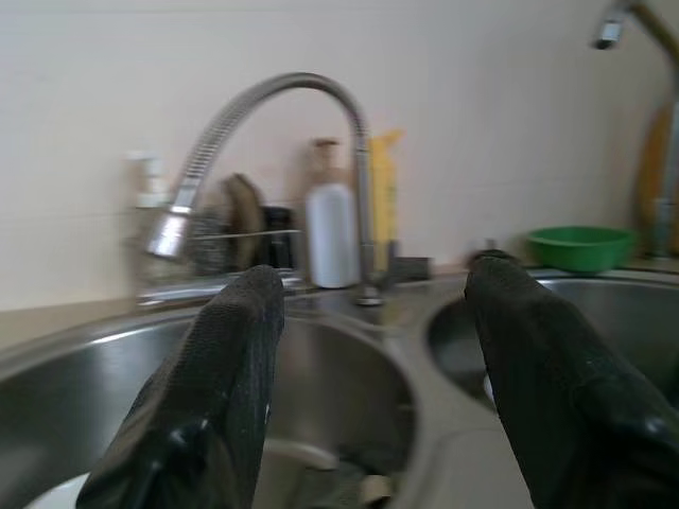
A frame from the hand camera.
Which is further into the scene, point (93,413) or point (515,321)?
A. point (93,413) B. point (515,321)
A.

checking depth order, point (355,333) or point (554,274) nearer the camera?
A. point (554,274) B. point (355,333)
B.

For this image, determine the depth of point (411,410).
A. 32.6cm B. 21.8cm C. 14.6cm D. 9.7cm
A.

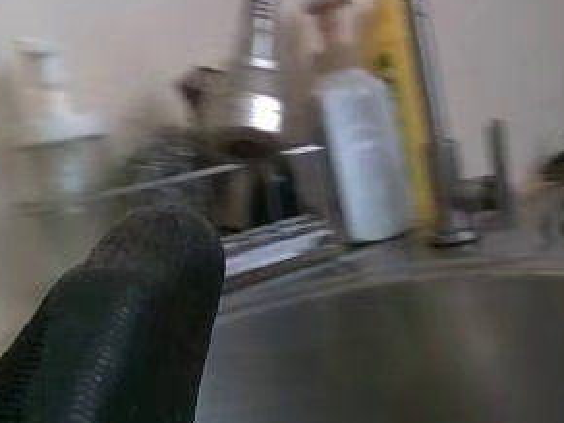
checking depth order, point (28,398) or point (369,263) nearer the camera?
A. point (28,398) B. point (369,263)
A.

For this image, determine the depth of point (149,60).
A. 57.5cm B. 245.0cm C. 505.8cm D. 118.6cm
A.

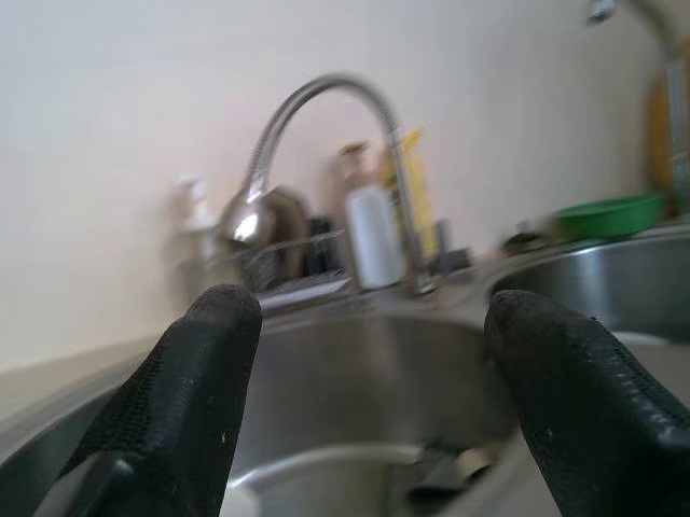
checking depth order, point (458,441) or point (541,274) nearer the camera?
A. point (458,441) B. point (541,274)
A.

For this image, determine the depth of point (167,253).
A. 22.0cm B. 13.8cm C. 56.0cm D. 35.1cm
C.

